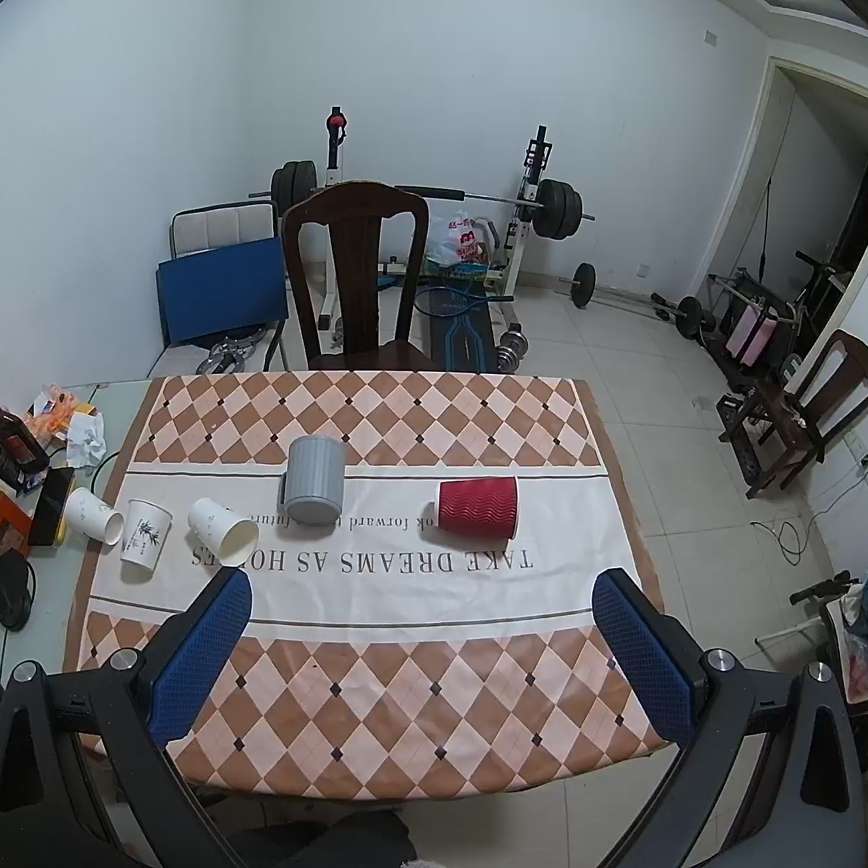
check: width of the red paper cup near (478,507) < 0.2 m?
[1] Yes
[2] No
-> [1]
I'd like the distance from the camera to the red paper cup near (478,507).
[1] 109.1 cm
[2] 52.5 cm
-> [2]
